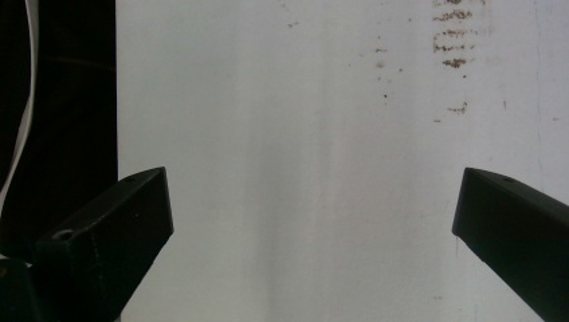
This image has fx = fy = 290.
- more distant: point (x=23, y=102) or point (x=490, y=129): Point (x=23, y=102).
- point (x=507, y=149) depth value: 20.8 centimeters.
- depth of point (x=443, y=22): 20.7 centimeters.
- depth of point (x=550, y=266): 6.6 centimeters.
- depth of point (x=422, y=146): 20.6 centimeters.
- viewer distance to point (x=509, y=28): 20.8 centimeters.
